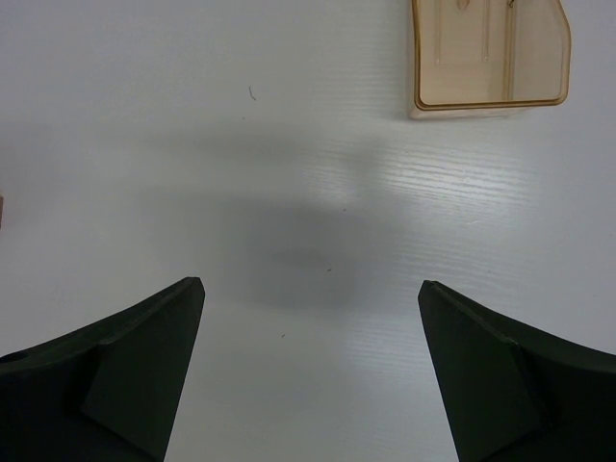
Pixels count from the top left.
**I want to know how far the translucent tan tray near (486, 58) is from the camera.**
25.7 centimeters

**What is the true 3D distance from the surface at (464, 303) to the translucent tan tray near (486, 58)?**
21.5 centimeters

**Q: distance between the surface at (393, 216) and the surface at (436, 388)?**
14.3 centimeters

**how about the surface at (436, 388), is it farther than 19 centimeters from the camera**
Yes

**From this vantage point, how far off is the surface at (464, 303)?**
11.3 centimeters

